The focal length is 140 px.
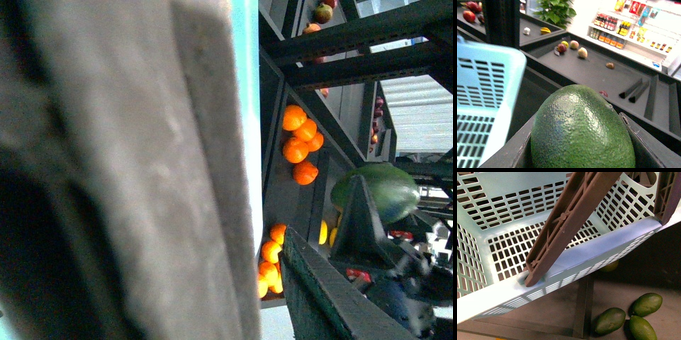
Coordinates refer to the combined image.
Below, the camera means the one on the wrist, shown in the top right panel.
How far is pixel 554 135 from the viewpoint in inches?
2.48

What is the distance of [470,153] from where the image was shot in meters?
0.318

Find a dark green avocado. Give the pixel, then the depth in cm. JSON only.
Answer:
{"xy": [579, 122], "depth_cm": 6.3}

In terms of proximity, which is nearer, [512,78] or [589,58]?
[512,78]

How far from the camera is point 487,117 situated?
0.381m

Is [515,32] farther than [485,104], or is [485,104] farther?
[515,32]

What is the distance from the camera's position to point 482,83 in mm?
322

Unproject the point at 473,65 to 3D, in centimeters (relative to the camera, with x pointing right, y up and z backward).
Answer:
(-19.9, 4.2, -28.6)

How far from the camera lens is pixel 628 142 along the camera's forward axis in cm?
7.0

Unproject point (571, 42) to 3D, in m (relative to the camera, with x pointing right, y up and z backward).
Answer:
(0.019, 0.425, -1.385)

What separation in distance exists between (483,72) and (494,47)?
0.063 metres

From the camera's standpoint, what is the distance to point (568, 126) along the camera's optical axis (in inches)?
2.48

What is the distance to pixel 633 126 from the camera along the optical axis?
0.078 m

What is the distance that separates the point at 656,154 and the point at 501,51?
0.973 feet

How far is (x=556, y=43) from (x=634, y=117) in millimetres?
979

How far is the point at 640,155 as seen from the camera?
2.78 inches

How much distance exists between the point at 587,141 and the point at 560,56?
3.795 feet

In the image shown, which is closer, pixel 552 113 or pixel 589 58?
pixel 552 113
